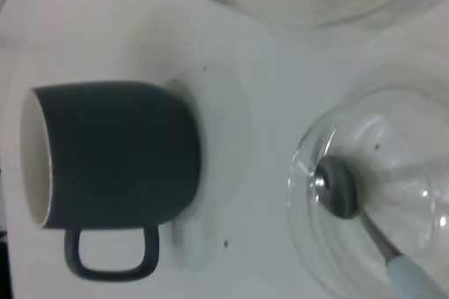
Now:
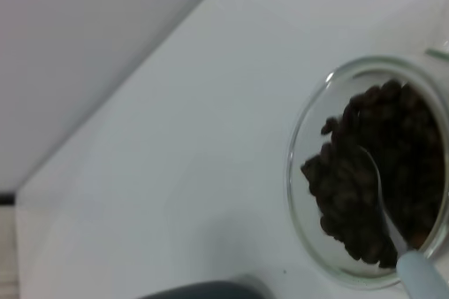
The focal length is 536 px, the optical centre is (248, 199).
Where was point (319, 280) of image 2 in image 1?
[236, 73]
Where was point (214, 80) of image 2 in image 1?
out of view
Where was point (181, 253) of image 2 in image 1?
[118, 67]
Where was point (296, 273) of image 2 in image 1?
[216, 69]
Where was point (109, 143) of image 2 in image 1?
out of view
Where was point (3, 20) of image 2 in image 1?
out of view
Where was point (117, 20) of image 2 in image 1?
out of view
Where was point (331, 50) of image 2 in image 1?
out of view
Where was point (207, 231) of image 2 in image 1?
[139, 36]
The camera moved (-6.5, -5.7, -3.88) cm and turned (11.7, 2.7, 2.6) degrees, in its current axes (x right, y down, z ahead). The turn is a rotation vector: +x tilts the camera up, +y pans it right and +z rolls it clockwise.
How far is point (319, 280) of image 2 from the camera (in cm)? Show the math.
Match in image 1: (236, 73)
Lens distortion: small
With the camera's turn undone = (236, 73) rotated by (-11.7, -2.7, -2.6) degrees = (208, 186)
Disparity in x = 208 − 319 = -111 px
Pixels from centre = 208 − 248 = -40 px
Depth = (focal length × move right − pixels from centre × move ahead) / disparity = (536 × (-6.5) − (-40) × (-3.88)) / (-111) = (-3484 − 155.2) / (-111) = -3639.2 / (-111) = 32.8 cm
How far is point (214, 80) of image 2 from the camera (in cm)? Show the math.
Match in image 1: out of view, so can't triangulate
Estimated depth ≈ 42.6 cm
